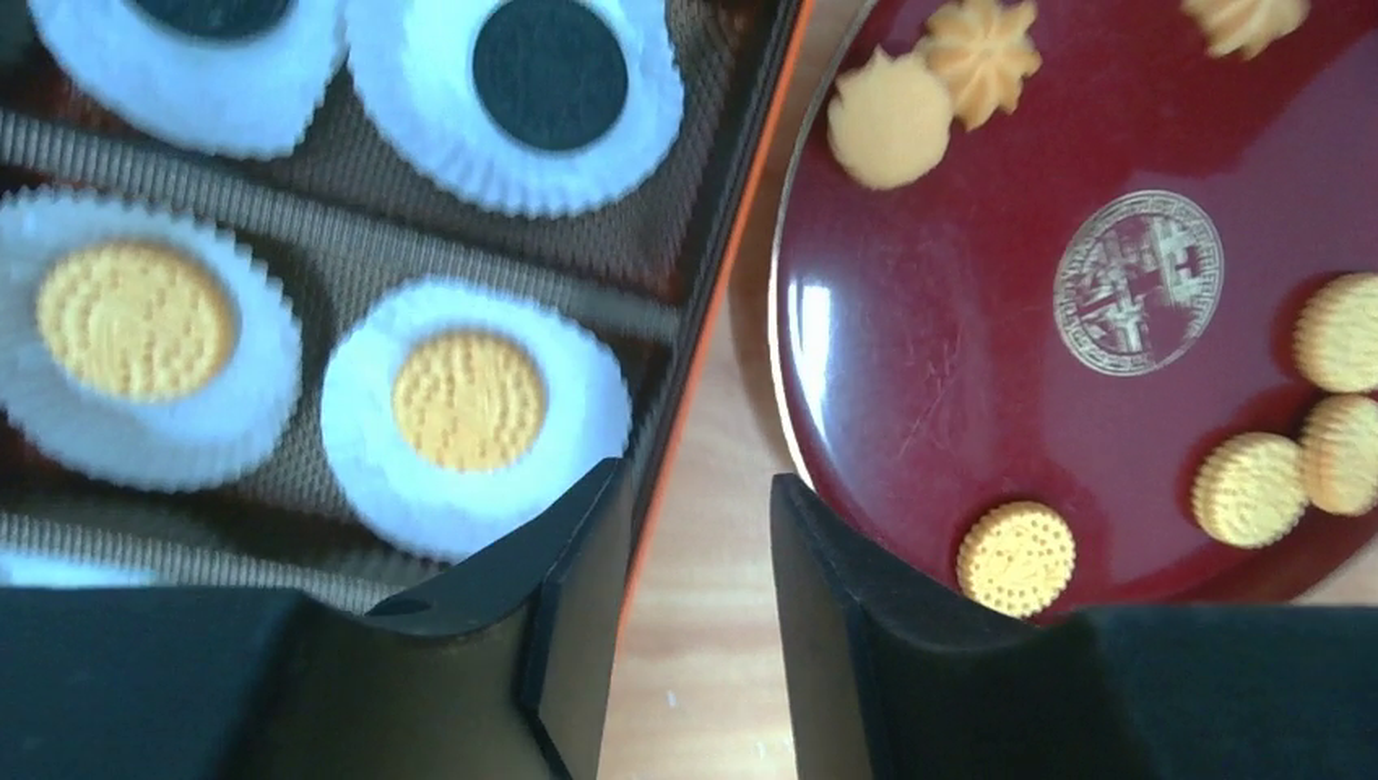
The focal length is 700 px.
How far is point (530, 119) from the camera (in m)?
0.21
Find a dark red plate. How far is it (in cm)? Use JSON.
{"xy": [1001, 372], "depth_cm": 26.3}
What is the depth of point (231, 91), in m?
0.20
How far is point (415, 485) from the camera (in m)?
0.23
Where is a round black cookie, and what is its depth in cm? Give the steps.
Pixel: (548, 49)
Opposite edges: (473, 76), (628, 76)
Size in pixels = 628 - 473 = 155 px
True size ≈ 4.5 cm
Depth = focal length × true size / size in pixels = 700 × 4.5 / 155 = 20.3 cm
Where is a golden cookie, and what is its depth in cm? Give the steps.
Pixel: (135, 312)
Opposite edges: (136, 241), (136, 400)
Size in pixels = 400 - 241 = 159 px
True size ≈ 4.8 cm
Depth = focal length × true size / size in pixels = 700 × 4.8 / 159 = 21.1 cm
